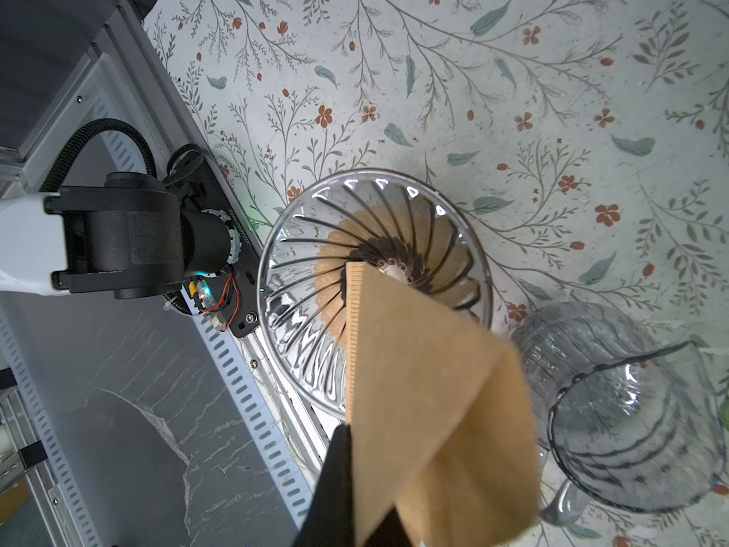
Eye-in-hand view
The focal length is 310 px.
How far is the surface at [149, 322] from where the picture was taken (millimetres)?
385
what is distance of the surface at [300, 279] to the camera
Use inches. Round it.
7
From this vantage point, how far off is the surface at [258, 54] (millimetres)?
314
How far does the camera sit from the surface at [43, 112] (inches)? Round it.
16
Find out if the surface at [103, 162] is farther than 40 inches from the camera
no
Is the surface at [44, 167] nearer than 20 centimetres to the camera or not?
no
